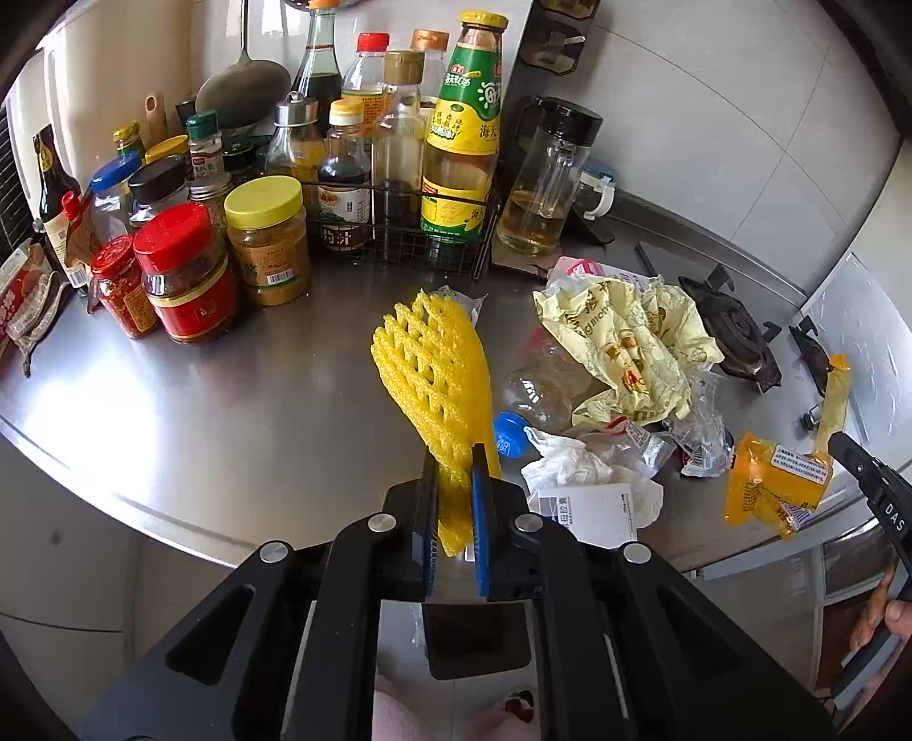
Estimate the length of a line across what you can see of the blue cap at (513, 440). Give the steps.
Actual span ~ 3.4 cm
Opposite edges: (508, 410), (516, 458)
Apparent span = sqrt((516 - 508)**2 + (458 - 410)**2) = 49 px
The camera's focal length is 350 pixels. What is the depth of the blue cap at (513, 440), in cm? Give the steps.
Distance = focal length * actual span / apparent span = 350 * 3.4 / 49 = 24.3 cm
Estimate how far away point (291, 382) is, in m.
0.263
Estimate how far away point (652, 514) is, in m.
0.227
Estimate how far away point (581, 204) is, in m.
0.463
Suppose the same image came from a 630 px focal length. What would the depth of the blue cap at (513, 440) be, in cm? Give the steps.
Distance = focal length * actual span / apparent span = 630 * 3.4 / 49 = 43.7 cm
